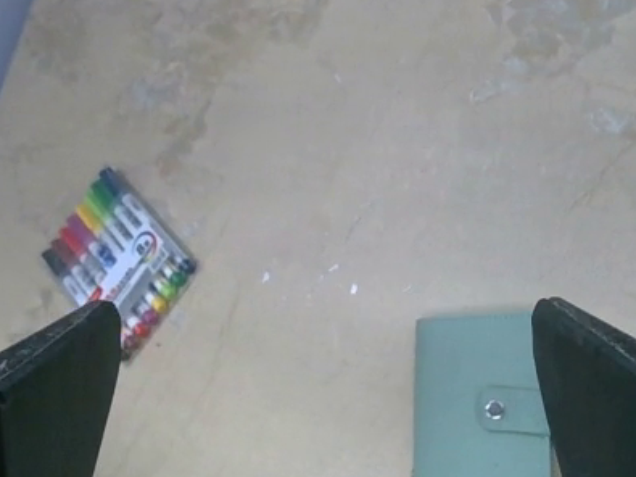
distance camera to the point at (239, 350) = 48.7 cm.
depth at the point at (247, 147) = 53.2 cm.
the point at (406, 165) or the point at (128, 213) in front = The point at (406, 165).
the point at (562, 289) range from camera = 38.3 cm.
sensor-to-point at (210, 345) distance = 50.2 cm.
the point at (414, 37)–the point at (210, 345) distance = 25.9 cm.
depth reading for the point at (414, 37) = 48.0 cm.
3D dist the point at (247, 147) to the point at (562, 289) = 25.9 cm.
